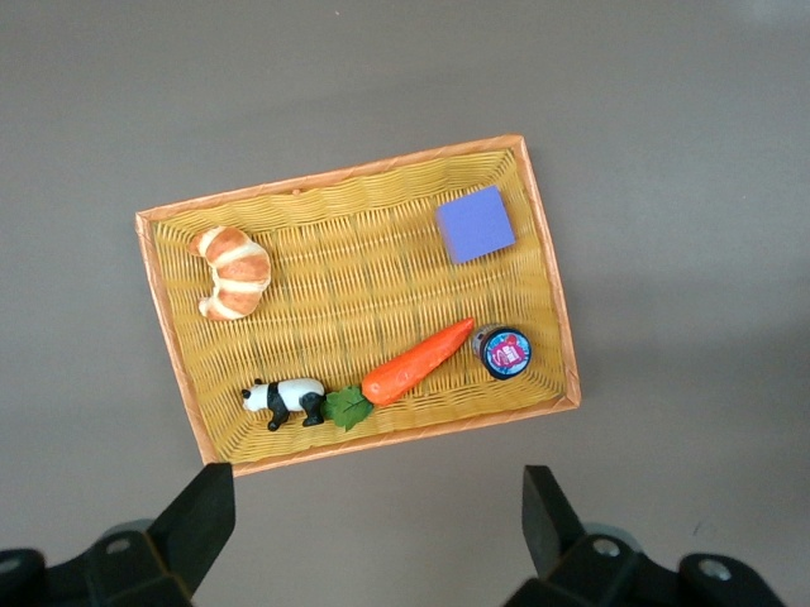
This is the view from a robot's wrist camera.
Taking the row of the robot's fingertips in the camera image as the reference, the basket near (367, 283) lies above it.
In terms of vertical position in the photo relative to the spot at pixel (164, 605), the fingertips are further up.
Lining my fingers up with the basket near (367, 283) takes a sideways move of 0.04m left.
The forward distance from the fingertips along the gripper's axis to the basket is 0.39m.
